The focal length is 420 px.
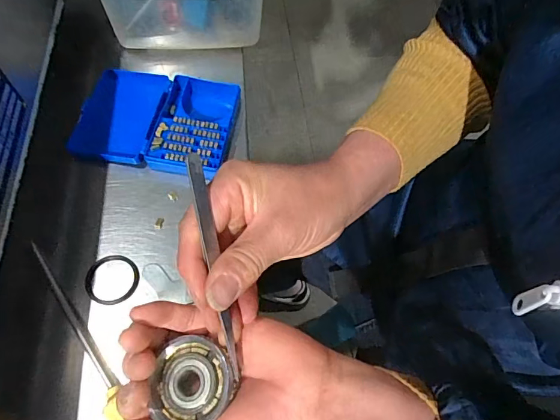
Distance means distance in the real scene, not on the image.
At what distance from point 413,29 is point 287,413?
151.9 cm

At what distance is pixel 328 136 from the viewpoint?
1.237 meters

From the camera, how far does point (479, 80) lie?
317 millimetres

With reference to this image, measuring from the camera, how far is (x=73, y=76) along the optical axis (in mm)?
431

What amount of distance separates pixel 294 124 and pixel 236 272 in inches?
42.24

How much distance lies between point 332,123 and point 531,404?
1.068 m

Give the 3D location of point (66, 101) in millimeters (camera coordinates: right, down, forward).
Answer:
(-220, -113, 429)

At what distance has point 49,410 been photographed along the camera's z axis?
311 millimetres

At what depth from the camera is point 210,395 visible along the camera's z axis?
0.729ft

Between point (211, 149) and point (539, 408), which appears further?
point (211, 149)

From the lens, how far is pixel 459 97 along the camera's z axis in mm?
315

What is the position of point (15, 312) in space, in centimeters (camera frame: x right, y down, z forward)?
(-21.7, 8.4, 34.1)

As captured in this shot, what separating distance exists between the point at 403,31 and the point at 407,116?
1.330 metres

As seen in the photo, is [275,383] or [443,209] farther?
[443,209]

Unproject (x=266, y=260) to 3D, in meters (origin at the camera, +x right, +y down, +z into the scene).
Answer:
(-0.007, 0.027, 0.225)

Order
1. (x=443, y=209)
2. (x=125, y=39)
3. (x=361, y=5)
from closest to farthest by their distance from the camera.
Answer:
(x=443, y=209)
(x=125, y=39)
(x=361, y=5)

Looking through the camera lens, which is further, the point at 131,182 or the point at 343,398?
the point at 131,182

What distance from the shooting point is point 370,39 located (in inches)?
56.29

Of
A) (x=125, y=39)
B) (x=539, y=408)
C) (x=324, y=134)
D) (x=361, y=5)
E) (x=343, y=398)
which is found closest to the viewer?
(x=343, y=398)

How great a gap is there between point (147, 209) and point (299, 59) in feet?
3.668

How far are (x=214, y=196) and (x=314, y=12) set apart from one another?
1394mm

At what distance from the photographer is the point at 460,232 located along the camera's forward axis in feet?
1.119

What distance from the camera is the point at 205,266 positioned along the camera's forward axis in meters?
0.217
